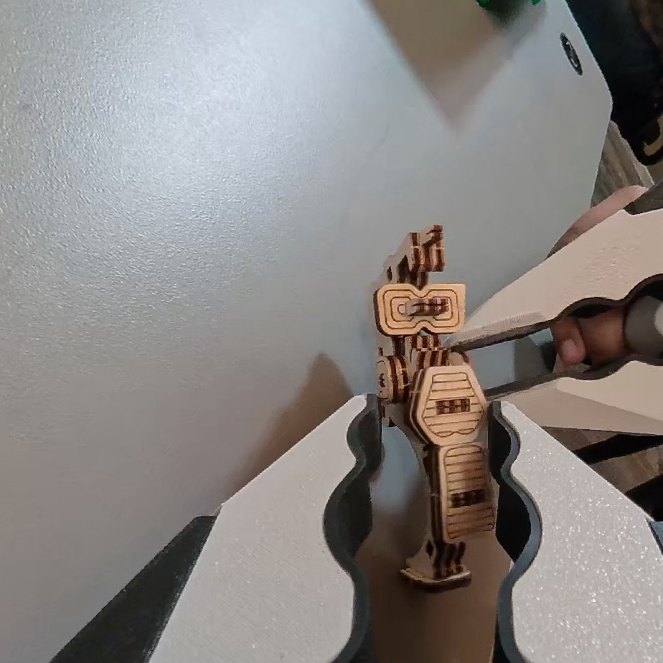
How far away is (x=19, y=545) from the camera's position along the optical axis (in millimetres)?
104

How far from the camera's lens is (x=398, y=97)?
0.867 feet

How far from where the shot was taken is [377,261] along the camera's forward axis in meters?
0.206

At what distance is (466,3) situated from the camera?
0.364 m

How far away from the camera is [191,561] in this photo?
0.281ft

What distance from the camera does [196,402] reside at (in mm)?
138

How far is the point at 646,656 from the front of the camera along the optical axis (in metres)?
0.058

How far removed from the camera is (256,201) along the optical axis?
0.180 metres
